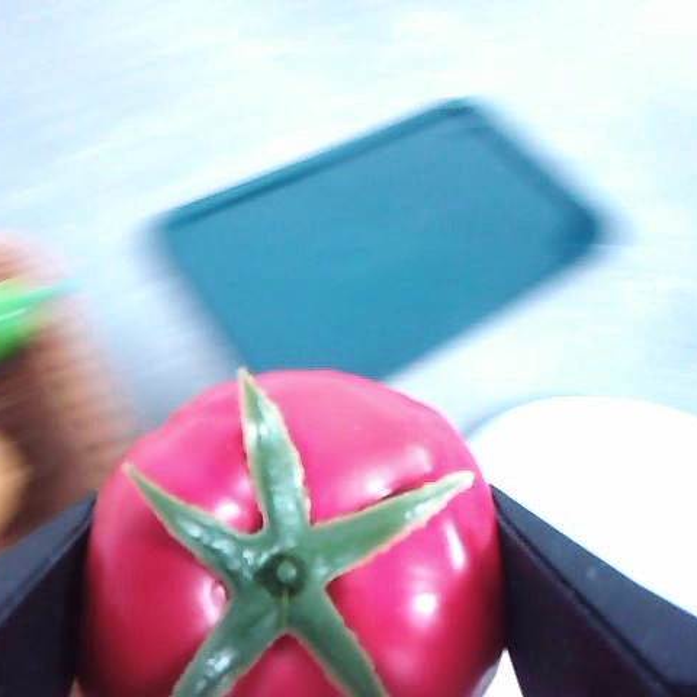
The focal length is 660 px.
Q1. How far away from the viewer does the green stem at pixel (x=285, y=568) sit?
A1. 0.101 m.

